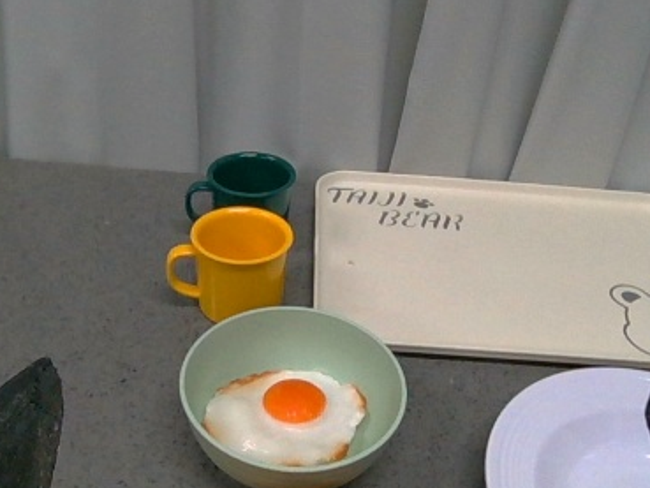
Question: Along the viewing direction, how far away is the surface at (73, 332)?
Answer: ~52.1 centimetres

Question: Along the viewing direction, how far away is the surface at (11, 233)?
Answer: ~62.9 centimetres

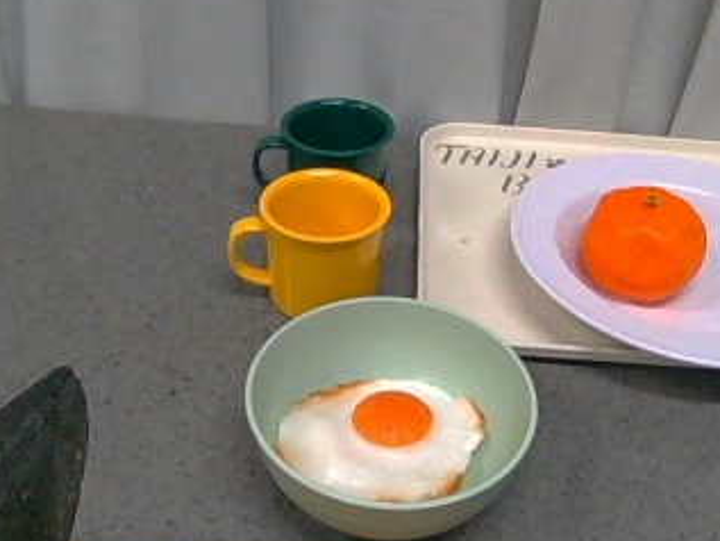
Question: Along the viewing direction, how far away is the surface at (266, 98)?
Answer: ~74.5 centimetres

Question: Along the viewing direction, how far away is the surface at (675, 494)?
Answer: ~45.3 centimetres

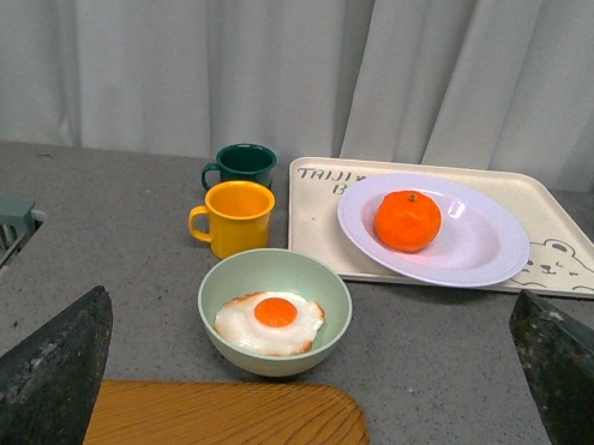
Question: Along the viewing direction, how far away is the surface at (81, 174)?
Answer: ~68.0 centimetres

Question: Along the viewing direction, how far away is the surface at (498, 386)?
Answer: ~43.7 centimetres

